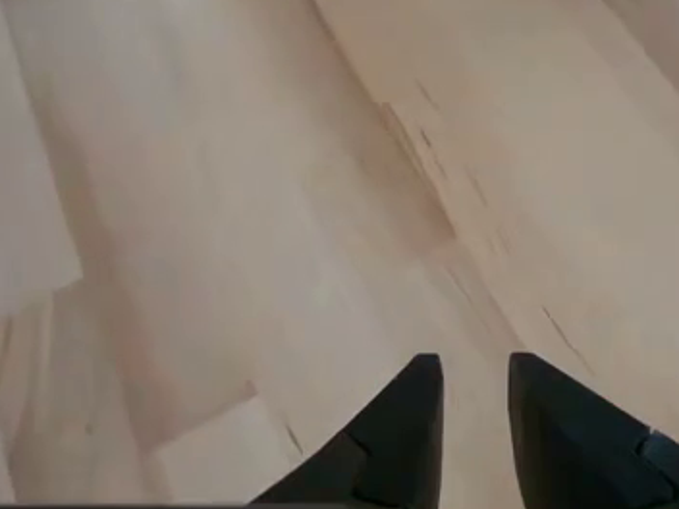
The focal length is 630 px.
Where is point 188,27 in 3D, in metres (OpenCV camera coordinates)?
(-0.071, -0.108, 0.311)

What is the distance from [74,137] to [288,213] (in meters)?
0.11

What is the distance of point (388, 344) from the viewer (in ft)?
0.74

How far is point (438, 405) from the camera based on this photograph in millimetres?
85

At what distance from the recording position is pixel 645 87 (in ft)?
0.80

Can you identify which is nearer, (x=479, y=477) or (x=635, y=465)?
(x=635, y=465)

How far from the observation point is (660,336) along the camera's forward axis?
20.4 centimetres

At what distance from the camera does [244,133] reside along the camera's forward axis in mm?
278

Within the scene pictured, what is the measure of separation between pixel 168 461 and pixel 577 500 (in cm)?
18.6

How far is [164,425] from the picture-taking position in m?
0.23

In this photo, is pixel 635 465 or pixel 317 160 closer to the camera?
pixel 635 465

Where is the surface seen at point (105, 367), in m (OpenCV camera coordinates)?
(-0.087, 0.043, 0.248)

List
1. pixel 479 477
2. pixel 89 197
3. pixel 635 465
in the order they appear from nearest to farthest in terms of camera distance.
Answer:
pixel 635 465 → pixel 479 477 → pixel 89 197

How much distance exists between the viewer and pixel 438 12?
0.928 ft

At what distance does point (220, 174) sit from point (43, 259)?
0.08 metres

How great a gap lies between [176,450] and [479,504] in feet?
0.35

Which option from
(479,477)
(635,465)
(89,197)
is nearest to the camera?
(635,465)

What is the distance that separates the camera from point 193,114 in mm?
288

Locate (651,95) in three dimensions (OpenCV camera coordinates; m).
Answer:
(0.128, -0.066, 0.243)

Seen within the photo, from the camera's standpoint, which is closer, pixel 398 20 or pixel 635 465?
pixel 635 465

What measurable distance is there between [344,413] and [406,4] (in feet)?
0.61

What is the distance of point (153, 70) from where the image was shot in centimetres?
30.5

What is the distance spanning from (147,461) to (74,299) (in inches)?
2.93
